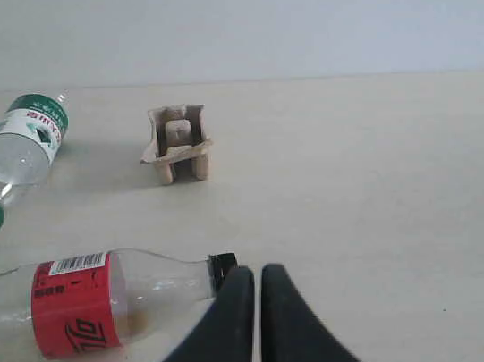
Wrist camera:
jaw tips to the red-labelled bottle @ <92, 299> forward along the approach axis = 128 millimetres.
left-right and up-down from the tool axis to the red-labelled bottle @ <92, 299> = Left: 101 millimetres and down: 92 millimetres.
